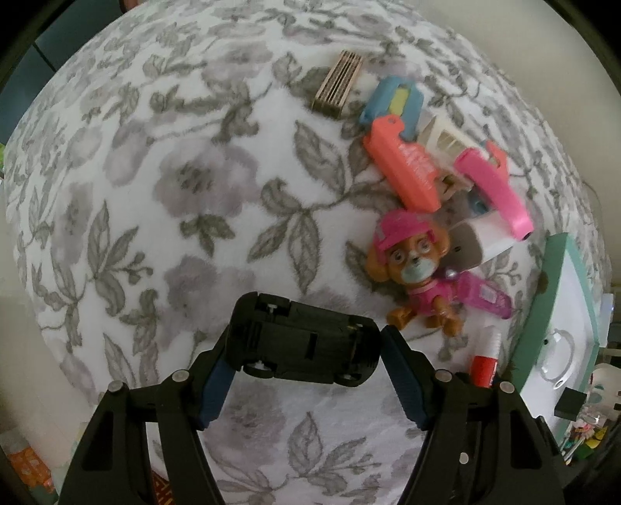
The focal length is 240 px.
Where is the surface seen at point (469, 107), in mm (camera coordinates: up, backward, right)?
(165, -162, 166)

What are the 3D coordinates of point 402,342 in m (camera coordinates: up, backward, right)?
(-0.033, -0.097, 0.041)

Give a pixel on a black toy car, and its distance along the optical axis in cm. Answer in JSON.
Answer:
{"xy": [305, 344], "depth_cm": 10.3}

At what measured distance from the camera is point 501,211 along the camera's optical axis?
9.5 centimetres

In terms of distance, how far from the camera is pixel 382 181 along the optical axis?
0.143m

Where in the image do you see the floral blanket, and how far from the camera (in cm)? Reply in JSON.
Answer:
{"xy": [186, 187], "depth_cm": 12.9}

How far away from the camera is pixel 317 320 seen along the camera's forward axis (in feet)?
0.351

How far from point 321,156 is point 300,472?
0.705 ft

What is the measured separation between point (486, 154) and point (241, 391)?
0.231 m

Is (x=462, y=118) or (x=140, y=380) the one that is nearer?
(x=140, y=380)

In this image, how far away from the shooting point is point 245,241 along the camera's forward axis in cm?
13.0

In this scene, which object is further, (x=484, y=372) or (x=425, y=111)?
(x=425, y=111)

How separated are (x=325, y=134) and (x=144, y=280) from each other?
149mm

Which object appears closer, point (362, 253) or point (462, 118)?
point (362, 253)

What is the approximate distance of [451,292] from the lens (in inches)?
4.68

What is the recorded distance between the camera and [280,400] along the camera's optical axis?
0.125m

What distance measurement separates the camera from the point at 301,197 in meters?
0.136

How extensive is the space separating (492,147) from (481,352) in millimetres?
165

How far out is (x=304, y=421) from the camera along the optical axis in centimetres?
12.5
